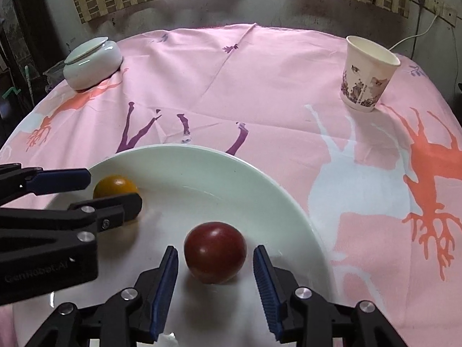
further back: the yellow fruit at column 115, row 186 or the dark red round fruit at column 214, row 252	The yellow fruit
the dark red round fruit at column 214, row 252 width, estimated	3.5 cm
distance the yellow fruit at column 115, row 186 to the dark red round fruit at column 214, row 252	9.5 cm
